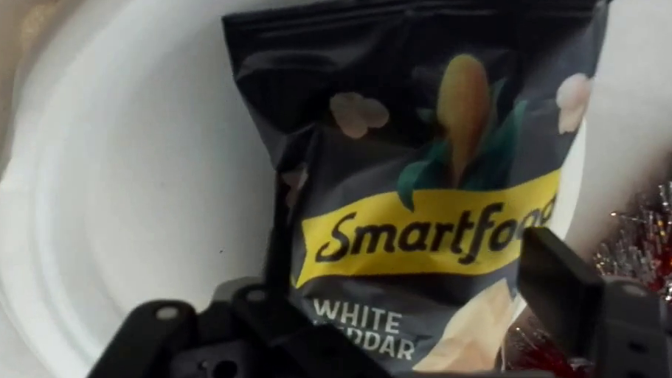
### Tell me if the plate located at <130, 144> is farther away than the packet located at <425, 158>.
Yes

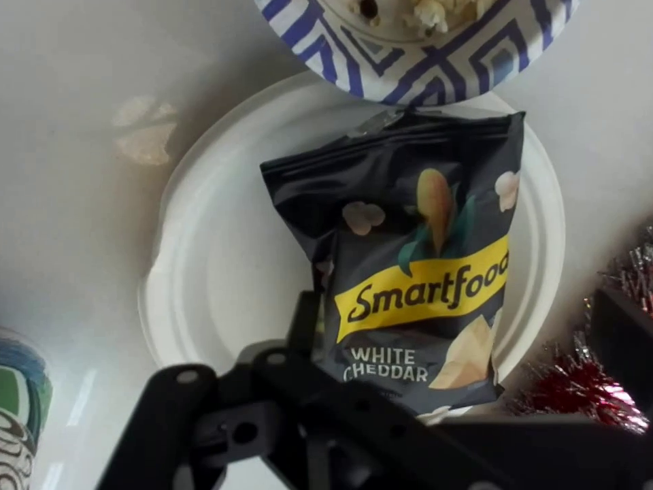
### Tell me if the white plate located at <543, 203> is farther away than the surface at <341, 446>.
Yes

